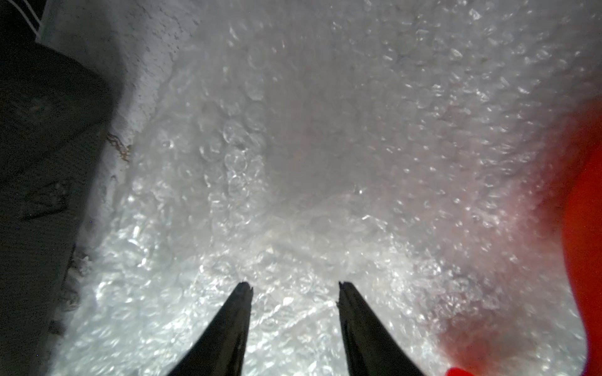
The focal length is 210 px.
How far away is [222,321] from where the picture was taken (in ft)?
0.23

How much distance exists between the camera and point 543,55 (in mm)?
113

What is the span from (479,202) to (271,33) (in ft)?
0.49

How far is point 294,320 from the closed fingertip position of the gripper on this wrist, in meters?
0.05

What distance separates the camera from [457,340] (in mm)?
131

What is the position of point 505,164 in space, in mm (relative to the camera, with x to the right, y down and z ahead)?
(118, -8, 119)

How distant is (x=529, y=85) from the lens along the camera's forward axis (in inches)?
4.50

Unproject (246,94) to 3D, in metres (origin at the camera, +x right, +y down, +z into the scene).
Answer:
(-0.029, -0.046, 0.122)

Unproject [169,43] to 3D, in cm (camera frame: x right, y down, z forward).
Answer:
(-7.3, -7.3, 12.1)

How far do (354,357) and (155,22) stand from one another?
0.18 metres

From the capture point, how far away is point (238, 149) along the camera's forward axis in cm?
12.5

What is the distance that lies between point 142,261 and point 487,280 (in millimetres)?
214

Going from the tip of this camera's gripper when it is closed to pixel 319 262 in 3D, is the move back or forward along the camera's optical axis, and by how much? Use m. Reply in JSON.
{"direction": "forward", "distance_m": 0.035}

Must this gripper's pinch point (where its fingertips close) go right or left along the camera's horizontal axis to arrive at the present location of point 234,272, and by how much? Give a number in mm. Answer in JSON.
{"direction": "left", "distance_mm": 40}

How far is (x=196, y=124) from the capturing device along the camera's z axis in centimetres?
12.5

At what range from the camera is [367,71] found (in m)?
0.12

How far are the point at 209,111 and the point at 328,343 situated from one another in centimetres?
15.5

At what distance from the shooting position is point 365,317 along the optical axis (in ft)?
0.24

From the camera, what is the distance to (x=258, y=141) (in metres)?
0.12

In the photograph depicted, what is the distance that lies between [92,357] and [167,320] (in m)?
0.06

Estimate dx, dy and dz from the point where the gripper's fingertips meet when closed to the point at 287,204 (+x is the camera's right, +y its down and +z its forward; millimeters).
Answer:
(-6, -36, 32)
